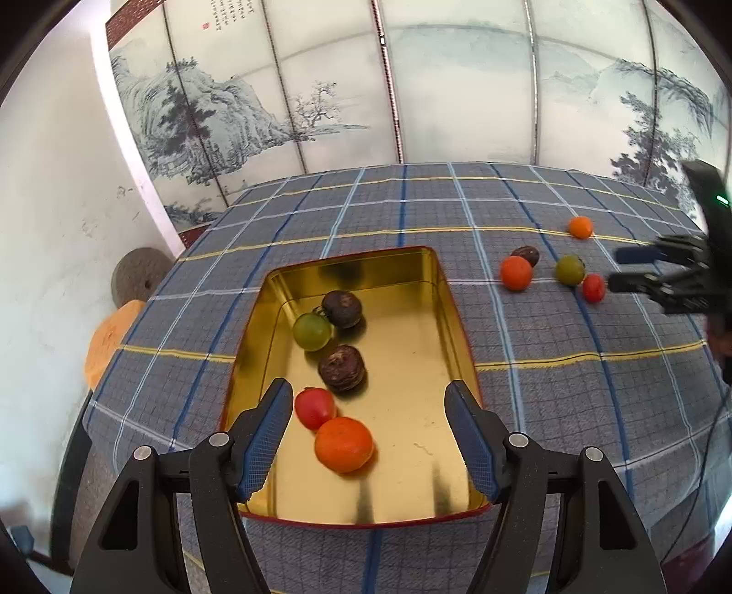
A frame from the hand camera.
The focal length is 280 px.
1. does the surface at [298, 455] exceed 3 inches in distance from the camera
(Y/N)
Y.
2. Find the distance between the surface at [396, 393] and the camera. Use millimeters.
About 218 millimeters.
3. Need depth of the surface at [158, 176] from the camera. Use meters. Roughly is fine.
It's about 1.15 meters away.
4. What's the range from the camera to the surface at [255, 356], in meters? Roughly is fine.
I'd say 0.24 meters.
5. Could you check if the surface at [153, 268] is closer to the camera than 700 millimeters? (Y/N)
N.
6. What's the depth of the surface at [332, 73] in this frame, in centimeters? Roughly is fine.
The surface at [332, 73] sits about 73 centimeters away.
